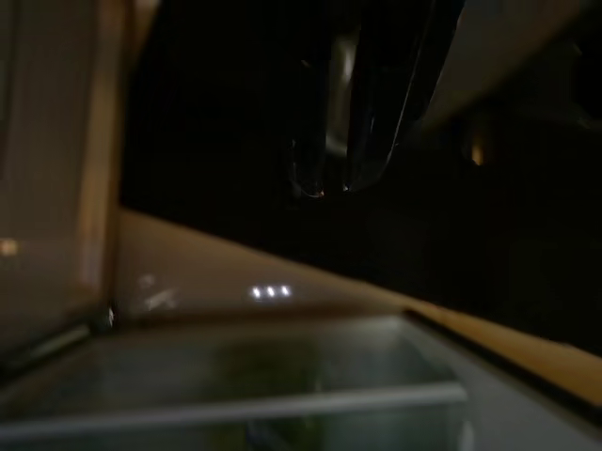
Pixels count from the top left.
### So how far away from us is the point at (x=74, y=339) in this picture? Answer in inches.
21.0

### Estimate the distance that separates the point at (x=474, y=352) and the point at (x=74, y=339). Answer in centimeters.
52.6

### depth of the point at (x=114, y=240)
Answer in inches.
24.3

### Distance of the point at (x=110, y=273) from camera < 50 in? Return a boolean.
true

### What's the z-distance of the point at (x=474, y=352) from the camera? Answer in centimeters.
37.6

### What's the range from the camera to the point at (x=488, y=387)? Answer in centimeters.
32.8

